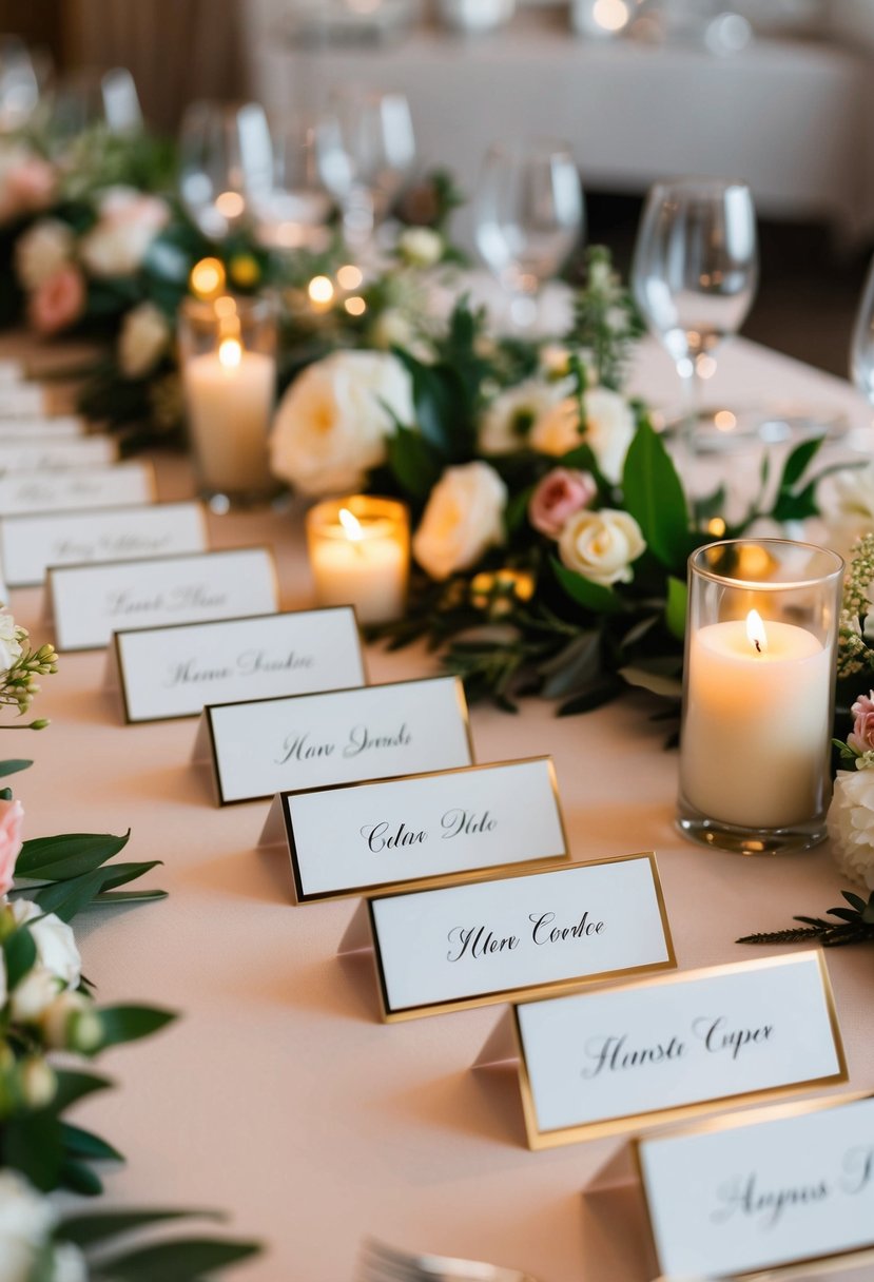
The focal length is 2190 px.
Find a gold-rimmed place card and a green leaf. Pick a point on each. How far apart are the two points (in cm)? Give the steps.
Gold-rimmed place card: at (669, 1046), depth ≈ 62.5 cm
Green leaf: at (118, 1223), depth ≈ 54.4 cm
Offset in the image plane ≈ 14.9 cm
Depth offset = 62.5 - 54.4 = 8.1 cm
Total distance = sqrt(offset in the image plane^2 + depth offset^2) = sqrt(14.9^2 + 8.1^2) = 17.0 cm
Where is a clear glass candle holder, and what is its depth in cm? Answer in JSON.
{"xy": [757, 695], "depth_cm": 71.9}
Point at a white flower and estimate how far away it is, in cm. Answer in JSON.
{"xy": [340, 421], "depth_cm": 99.9}
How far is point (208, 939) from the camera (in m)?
0.706
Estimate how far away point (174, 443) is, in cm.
123.3
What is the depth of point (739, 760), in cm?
72.9
